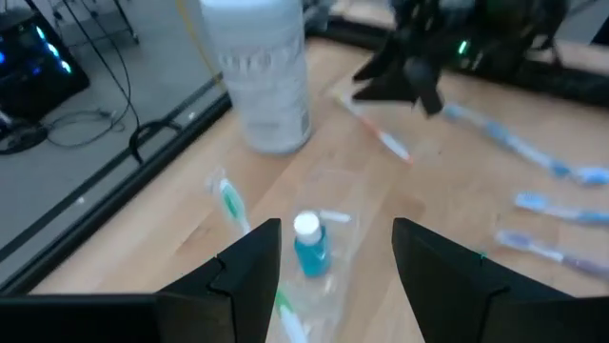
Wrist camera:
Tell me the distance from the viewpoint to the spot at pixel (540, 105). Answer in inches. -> About 18.7 inches.
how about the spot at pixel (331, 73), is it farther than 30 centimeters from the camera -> Yes.
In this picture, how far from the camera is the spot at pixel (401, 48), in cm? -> About 38.3 centimeters.
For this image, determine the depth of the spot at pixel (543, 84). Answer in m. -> About 0.477 meters.
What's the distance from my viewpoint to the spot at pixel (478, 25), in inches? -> About 12.7 inches.
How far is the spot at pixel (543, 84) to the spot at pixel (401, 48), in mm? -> About 270 millimeters.
